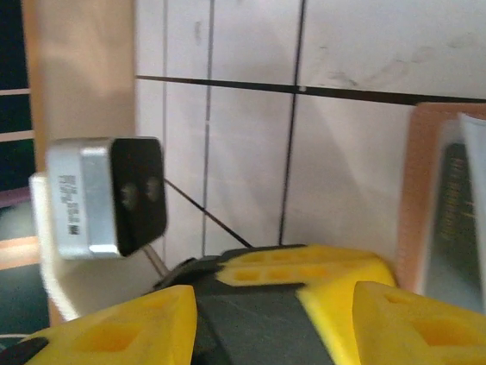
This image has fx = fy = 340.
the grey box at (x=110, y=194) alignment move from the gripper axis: 5.3 cm left / 1.7 cm up
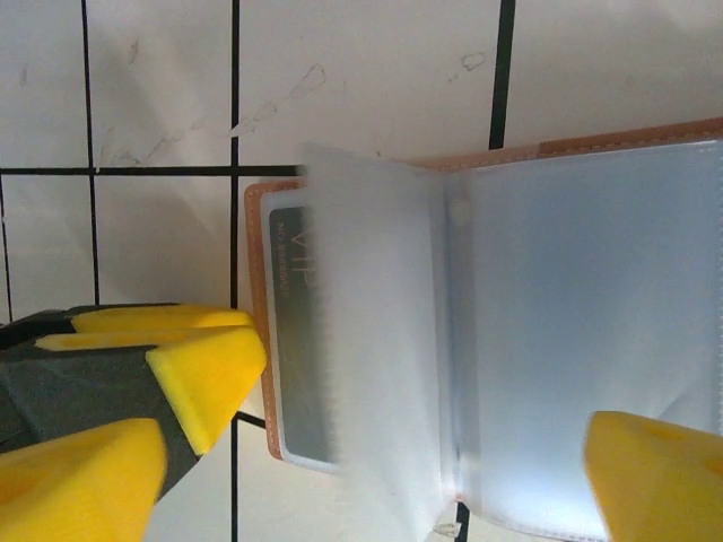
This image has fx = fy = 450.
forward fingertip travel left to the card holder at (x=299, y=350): 5.5 cm
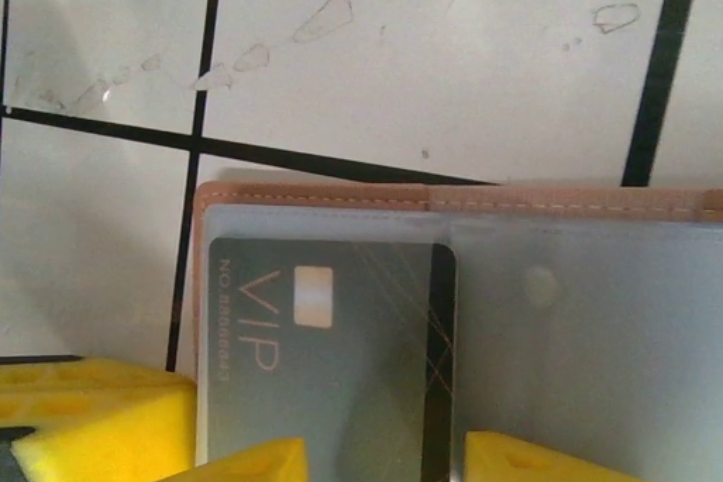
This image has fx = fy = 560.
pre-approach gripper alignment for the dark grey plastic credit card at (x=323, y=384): 1.1 cm left / 0.6 cm up
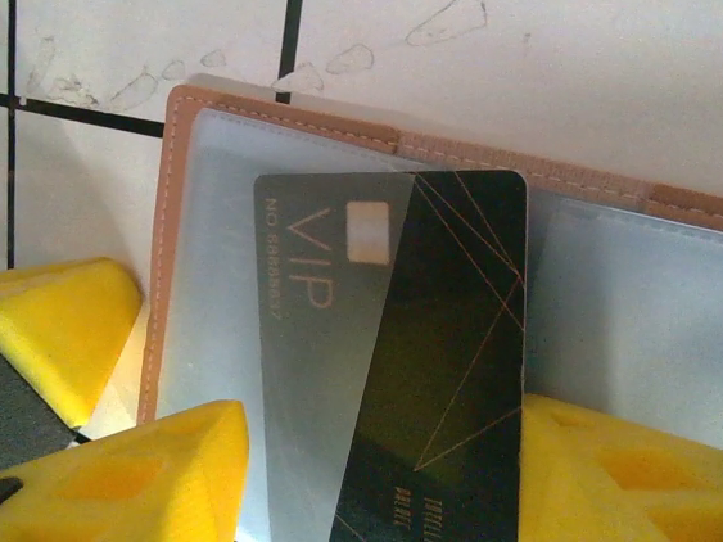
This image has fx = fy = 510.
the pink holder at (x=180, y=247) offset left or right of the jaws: 4.7 cm left
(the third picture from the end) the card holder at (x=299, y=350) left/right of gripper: left
